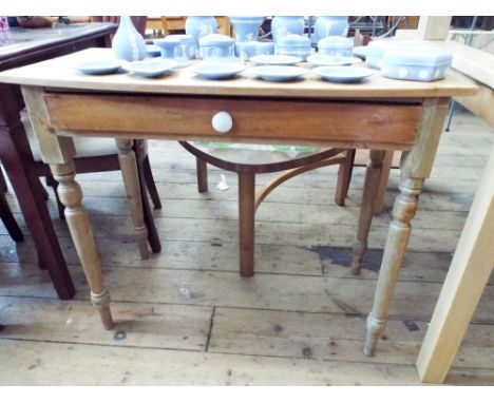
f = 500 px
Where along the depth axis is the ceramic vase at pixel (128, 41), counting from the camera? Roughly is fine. Looks like 110 centimeters.
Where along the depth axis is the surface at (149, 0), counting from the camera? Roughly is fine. Looks like 115 centimeters.
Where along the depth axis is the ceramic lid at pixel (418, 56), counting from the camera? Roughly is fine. Looks like 92 centimeters.
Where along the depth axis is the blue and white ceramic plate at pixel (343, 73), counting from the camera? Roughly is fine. Looks like 95 centimeters.
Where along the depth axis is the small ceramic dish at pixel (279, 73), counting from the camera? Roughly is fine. Looks like 95 centimeters.
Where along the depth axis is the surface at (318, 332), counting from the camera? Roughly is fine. Looks like 135 centimeters.
